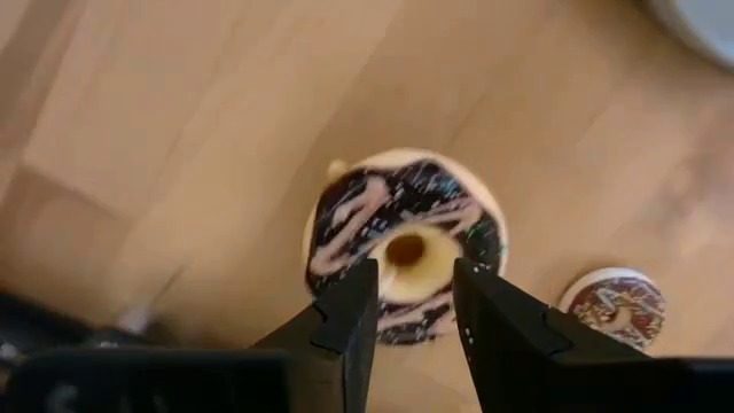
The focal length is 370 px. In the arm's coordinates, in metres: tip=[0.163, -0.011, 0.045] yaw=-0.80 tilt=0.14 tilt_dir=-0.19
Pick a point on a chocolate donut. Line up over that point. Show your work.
Chocolate donut: at (404, 243)
Going straight down, the gripper lands at: (391, 245)
Offset right in the image ≈ 0.008 m
Offset up in the image ≈ -0.003 m
Image right, in the arm's axes = (cos(yaw), sin(yaw)) = (cos(-0.80), sin(-0.80)) = (0.697, -0.717)
Image up, in the arm's axes = (-sin(yaw), cos(yaw)) = (0.717, 0.697)
Move = offset right × image right + offset up × image up = 0.008 × (0.697, -0.717) + (-0.003) × (0.717, 0.697) = (0.003, -0.008) m
Target = tip + move = (0.163, -0.011) + (0.003, -0.008) = (0.166, -0.019) m
Length of the move = √(0.003² + (-0.008)²) = 0.009 m
Lined up already (within 0.02 m)? 0.009 < 0.02, so yes
